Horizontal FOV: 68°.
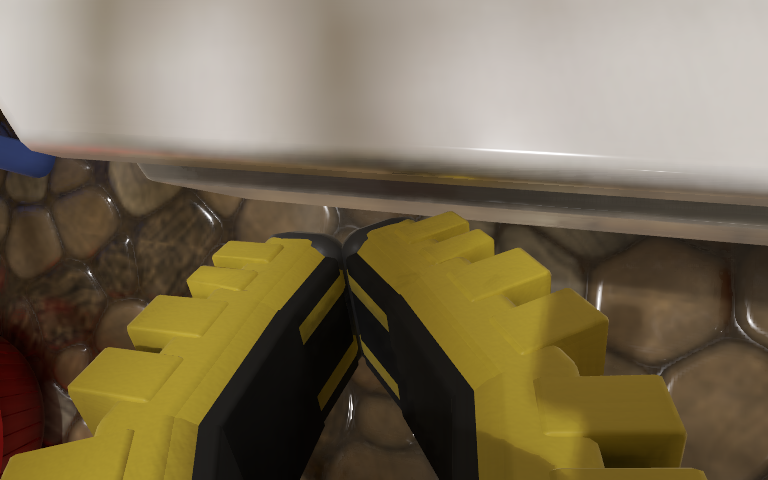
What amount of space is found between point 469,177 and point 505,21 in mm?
28

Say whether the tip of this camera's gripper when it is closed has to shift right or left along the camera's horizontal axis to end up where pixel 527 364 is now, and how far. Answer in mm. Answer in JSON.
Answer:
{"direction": "right", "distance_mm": 26}

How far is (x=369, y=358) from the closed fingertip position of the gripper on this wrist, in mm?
10

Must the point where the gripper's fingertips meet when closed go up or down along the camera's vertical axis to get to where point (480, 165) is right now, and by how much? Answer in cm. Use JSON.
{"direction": "up", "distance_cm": 2.9}

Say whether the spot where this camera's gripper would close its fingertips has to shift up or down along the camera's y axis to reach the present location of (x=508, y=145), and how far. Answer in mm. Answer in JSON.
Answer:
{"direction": "up", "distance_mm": 32}

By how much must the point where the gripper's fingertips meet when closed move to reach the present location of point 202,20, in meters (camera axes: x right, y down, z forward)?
(-0.031, -0.061, 0.001)

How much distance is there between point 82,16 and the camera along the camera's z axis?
12.7 cm

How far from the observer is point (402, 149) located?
0.105 m

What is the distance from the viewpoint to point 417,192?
150 mm

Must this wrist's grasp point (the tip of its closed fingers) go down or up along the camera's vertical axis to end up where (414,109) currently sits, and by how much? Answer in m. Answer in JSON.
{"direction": "up", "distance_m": 0.039}

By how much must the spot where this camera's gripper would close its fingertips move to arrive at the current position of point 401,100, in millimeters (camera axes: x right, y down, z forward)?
(10, -41, -12)

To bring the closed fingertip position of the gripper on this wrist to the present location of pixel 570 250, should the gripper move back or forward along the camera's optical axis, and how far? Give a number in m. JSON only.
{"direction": "forward", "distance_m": 0.425}

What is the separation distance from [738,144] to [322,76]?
0.073 meters

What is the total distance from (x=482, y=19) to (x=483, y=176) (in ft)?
0.092

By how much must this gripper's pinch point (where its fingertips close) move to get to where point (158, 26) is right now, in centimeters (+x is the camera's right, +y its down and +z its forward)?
(-4.2, -6.1, 0.4)

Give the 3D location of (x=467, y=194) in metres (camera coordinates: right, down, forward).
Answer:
(0.021, -0.012, 0.146)

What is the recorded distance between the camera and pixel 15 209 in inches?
28.88

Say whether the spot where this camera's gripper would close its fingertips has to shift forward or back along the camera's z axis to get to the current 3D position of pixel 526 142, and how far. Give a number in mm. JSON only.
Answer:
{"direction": "back", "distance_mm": 18}

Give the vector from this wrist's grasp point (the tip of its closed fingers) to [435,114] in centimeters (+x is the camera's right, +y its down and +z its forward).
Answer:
(1.6, -3.8, -1.4)

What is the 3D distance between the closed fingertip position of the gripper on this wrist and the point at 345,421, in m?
0.511
